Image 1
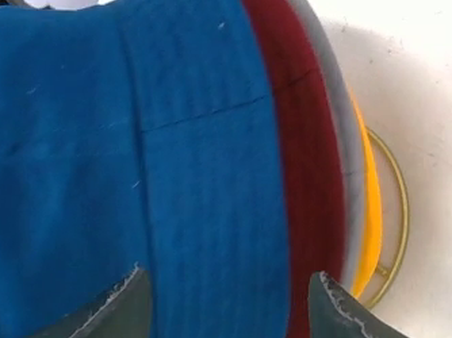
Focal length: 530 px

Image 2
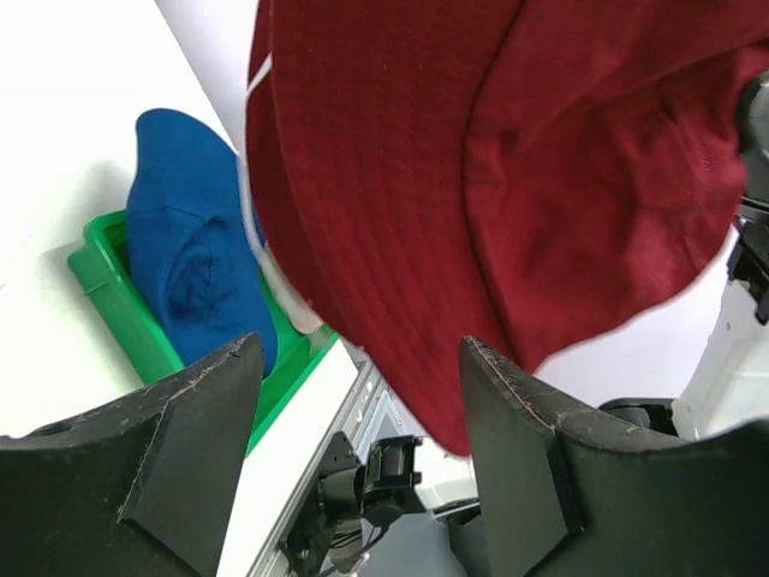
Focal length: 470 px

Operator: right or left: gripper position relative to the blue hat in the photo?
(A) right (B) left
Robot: (A) right
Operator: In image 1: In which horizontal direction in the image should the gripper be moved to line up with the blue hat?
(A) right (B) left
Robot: (B) left
